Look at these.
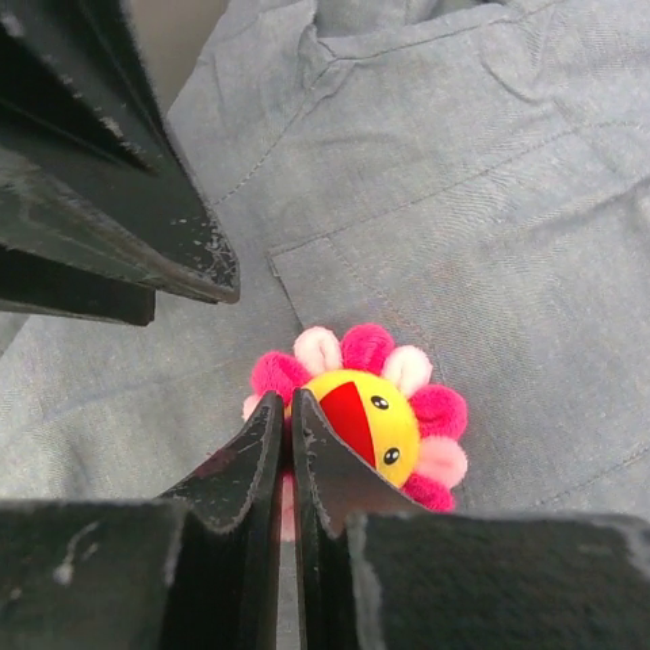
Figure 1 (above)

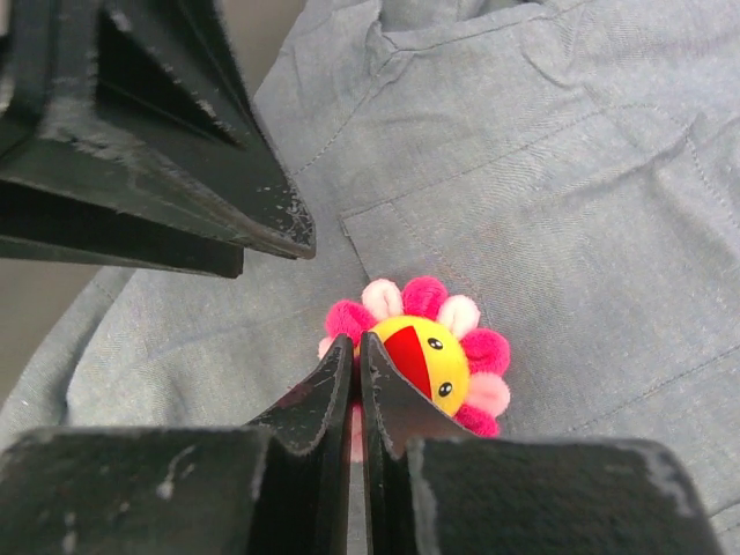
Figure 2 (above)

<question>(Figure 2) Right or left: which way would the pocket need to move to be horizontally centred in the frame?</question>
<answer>Left</answer>
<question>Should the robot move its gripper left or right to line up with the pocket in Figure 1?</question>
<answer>Right</answer>
